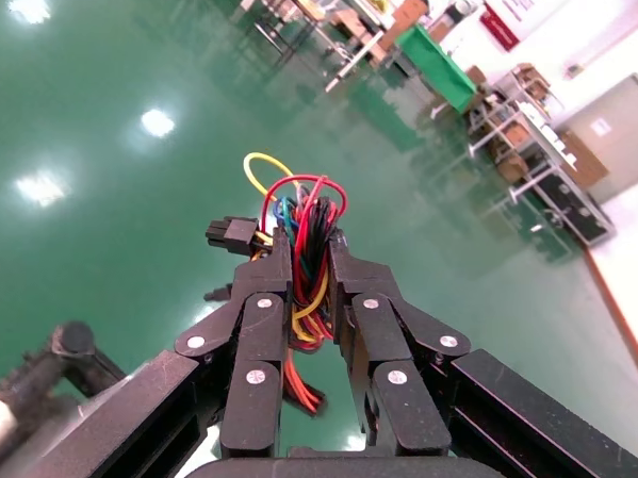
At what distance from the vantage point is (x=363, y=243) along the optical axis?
2369mm

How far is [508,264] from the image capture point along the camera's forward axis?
141.02 inches

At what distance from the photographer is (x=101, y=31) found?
6.484 ft

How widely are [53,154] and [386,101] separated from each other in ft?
10.289

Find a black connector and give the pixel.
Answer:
(232, 236)

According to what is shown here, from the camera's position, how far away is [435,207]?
3.317 m

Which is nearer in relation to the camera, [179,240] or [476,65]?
[179,240]

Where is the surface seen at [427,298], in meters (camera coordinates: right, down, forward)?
(0.554, 0.308, 2.459)

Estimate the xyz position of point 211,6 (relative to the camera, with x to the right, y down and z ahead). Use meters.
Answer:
(-0.683, -1.472, 2.881)

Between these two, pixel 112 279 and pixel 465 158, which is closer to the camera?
pixel 112 279

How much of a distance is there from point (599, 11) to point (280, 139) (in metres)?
3.998

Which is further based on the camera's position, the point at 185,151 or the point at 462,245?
the point at 462,245

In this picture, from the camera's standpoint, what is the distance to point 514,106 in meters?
4.494

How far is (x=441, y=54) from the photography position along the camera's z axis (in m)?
4.019

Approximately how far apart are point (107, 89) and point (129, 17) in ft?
2.110

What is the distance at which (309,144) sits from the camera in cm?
265.1

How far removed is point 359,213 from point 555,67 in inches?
143.60

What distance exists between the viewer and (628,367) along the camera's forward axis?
3941mm
